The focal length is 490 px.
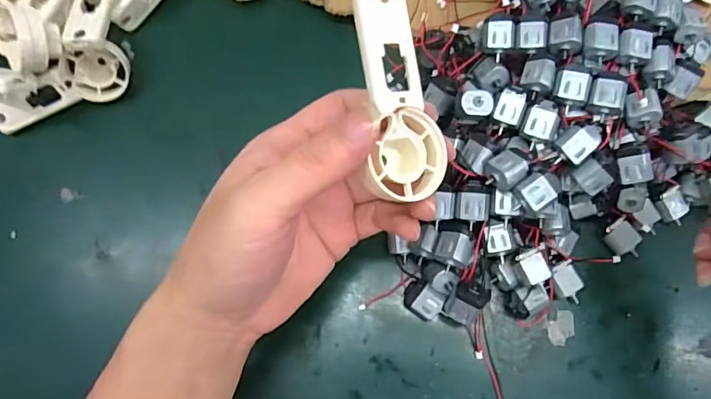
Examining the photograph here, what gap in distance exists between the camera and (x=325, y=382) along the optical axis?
12.14 inches

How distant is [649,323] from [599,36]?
184 mm

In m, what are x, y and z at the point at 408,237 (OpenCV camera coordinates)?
(0.025, 0.017, 0.226)

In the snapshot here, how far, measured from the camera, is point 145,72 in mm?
380

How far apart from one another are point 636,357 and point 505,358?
8.3 centimetres

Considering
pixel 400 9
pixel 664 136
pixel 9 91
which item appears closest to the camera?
pixel 400 9

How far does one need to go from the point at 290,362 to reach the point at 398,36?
8.30 inches

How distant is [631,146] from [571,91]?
1.85 inches

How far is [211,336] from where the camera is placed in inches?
8.83

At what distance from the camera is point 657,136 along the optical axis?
0.935 feet

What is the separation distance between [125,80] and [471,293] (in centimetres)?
27.5

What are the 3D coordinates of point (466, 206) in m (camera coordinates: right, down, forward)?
(0.065, 0.004, 0.280)

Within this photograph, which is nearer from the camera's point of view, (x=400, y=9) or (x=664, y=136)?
(x=400, y=9)

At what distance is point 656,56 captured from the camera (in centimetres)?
27.4

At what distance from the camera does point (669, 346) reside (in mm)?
299

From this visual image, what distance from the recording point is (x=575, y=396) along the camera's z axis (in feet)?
0.969

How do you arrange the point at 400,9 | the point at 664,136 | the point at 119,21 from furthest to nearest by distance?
the point at 119,21 → the point at 664,136 → the point at 400,9

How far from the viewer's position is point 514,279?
298 millimetres

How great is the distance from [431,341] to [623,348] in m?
0.121

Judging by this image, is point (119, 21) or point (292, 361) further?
point (119, 21)

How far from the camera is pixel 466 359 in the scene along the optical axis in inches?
11.95

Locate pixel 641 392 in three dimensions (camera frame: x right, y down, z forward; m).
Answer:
(0.177, 0.119, 0.295)
